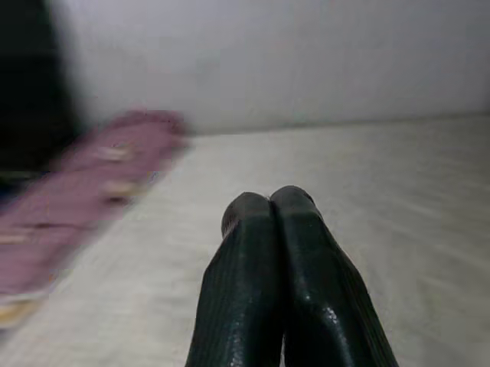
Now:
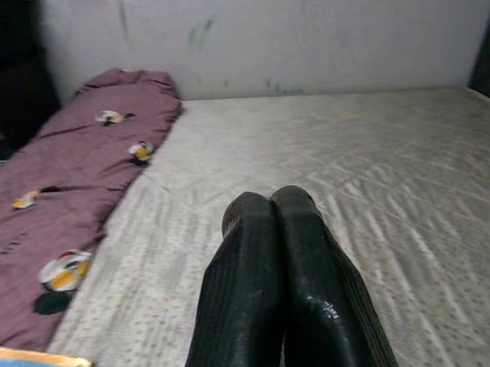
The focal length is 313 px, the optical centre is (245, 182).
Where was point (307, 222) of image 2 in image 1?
on the gripper
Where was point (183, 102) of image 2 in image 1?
[189, 138]
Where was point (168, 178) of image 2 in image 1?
[141, 217]
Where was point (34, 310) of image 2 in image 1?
out of view
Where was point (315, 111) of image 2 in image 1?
[313, 144]
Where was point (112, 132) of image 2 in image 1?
[110, 170]
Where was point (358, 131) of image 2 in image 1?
[350, 166]
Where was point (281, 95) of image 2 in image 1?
[286, 127]
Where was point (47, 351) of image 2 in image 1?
out of view
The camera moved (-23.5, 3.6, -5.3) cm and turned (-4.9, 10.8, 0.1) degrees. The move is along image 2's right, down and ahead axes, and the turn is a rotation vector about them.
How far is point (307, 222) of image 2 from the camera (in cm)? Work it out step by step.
Same point in image 1: it moves with the camera, so can't triangulate
Depth by eye ≈ 7.6 cm
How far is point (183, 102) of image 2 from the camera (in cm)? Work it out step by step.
Same point in image 1: (189, 138)
Lens distortion: small
With the camera's turn undone = (189, 138) rotated by (4.9, -10.8, -0.1) degrees = (124, 107)
Shift in x = 124 - 183 = -59 px
Pixels from centre = 124 - 245 = -121 px
Depth = (focal length * move right - pixels from centre * move ahead) / shift = (313 * (-23.5) - (-121) * (-5.3)) / (-59) = (-7355.5 - 641.3) / (-59) = -7996.8 / (-59) = 135.5 cm
